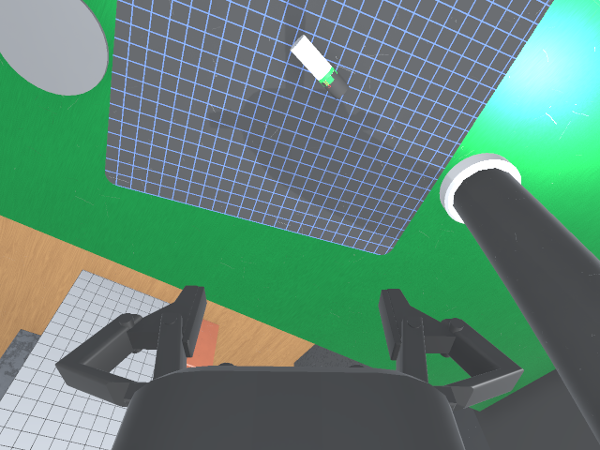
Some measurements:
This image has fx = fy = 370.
Relative to the camera, is point column 545, row 177 farther off than the coaster at column 53, row 44? Write 1 for yes and 0 for no. 1
Relative to the camera, is point column 121, row 232 farther off than the battery at column 319, row 67? Write 1 for yes and 0 for no. 1
Relative to the camera, is point column 248, row 277 farther off than point column 31, row 413? Write 1 for yes and 0 for no. 0
Relative to the camera, is point column 144, row 196 farther off than point column 139, row 105? Write 1 for yes and 0 for no. 1
What's the camera's distance to point column 441, row 28? Give it in centimeters. Roughly is fine. Use a full sentence. The distance between the camera and point column 441, row 28 comes out to 35 centimeters.
Taking depth into account, what's the distance between the coaster at column 53, row 44 and the battery at column 319, row 67? Give it in centimeters. Roughly is fine. Answer in a sentence. The direct distance between the coaster at column 53, row 44 and the battery at column 319, row 67 works out to 25 centimeters.
